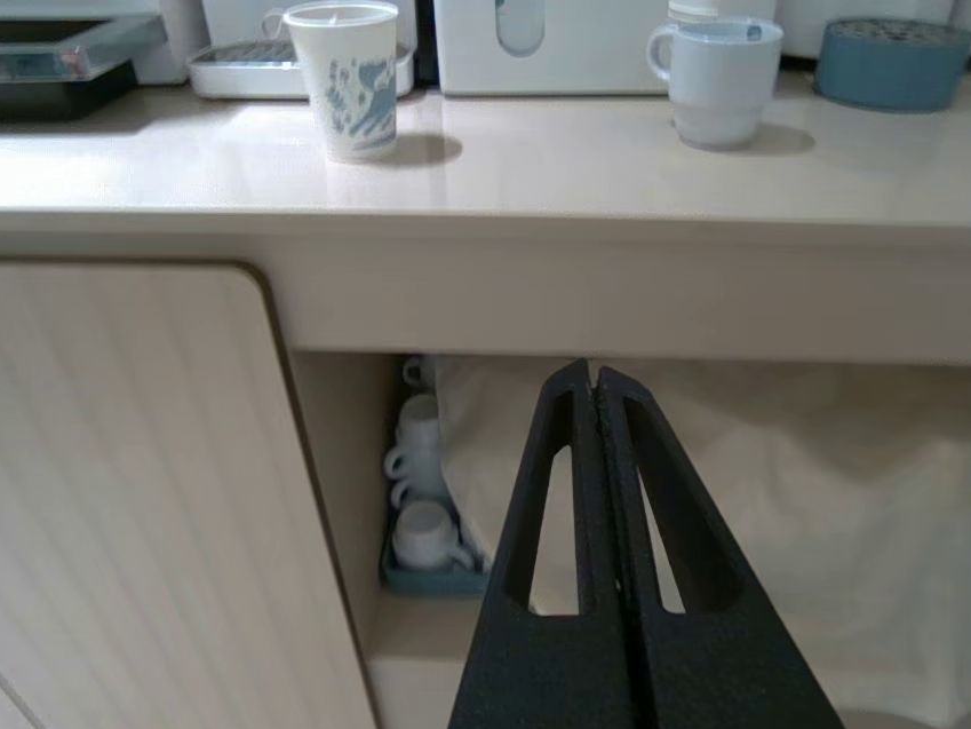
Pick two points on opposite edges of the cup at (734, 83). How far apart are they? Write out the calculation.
Physical size ≈ 7.6 cm
Edge pixels: (667, 83), (774, 83)
Apparent size = 774 - 667 = 107 px
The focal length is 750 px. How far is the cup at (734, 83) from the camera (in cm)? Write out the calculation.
Distance = focal length · physical size / apparent size = 750 · 7.6 / 107 = 53.3 cm
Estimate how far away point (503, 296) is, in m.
0.500
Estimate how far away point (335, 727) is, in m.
0.848
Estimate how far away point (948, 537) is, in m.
0.731
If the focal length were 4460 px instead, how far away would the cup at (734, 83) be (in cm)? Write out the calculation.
Distance = focal length · physical size / apparent size = 4460 · 7.6 / 107 = 316.8 cm
